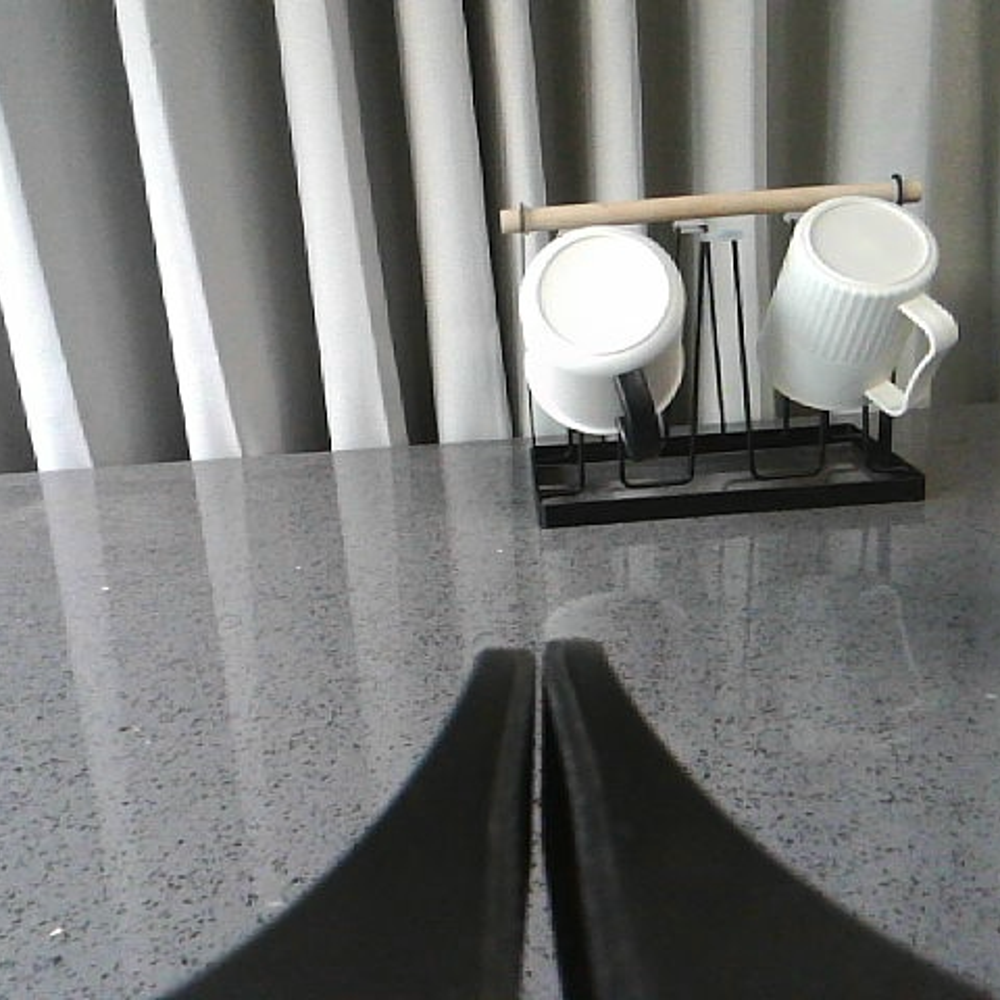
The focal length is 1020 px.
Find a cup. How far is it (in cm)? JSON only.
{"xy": [861, 259], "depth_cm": 54.6}
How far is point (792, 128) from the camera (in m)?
0.760
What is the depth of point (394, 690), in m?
0.418
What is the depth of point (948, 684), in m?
0.396
